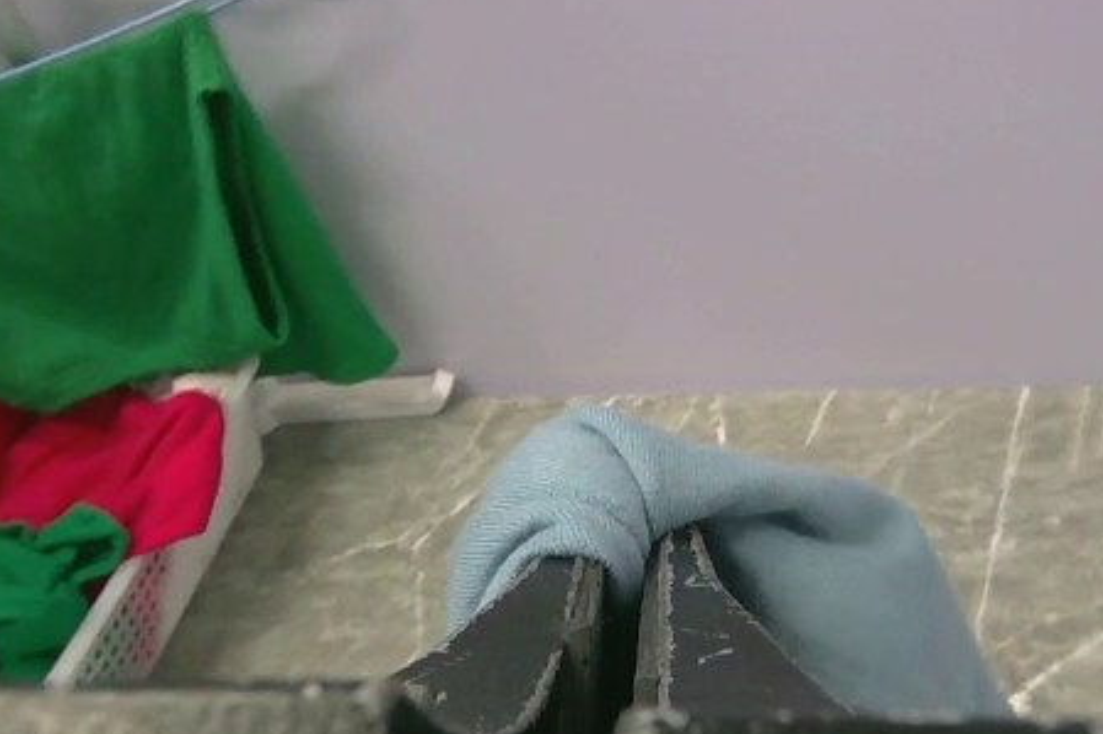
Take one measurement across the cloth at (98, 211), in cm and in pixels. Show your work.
Real size ≈ 23.1 cm
Endpoints: (47, 68), (158, 375)
Size in the image = √((158 - 47)² + (375 - 68)²) = 326 px
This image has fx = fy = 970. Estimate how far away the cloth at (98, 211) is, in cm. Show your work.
Depth = focal length · real size / size in the image = 970 · 23.1 / 326 = 68.7 cm
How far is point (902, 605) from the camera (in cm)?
15.9
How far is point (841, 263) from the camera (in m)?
0.691
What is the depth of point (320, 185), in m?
0.699
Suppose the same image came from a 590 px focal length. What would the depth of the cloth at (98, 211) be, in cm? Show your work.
Depth = focal length · real size / size in the image = 590 · 23.1 / 326 = 41.8 cm
